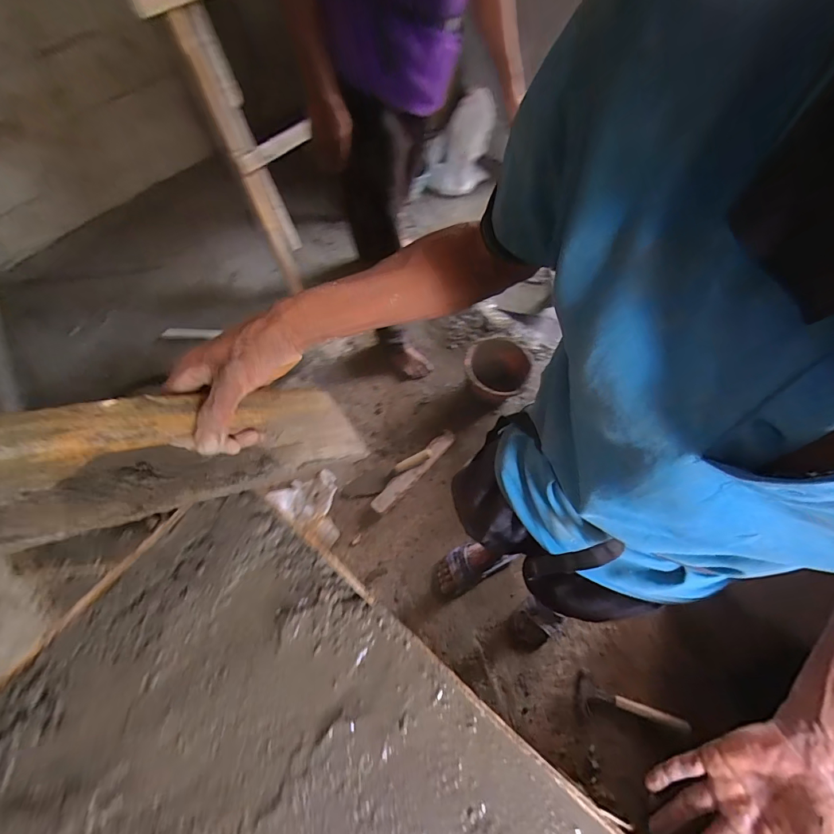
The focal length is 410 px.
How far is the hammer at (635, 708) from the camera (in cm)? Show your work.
Edge pixels: (576, 675), (690, 732)
Physical size across the view ≈ 34.3 cm
Apparent size = √((690 - 576)² + (732 - 675)²) = 127 px
Distance = focal length × physical size / apparent size = 410 × 34.3 / 127 = 110.7 cm
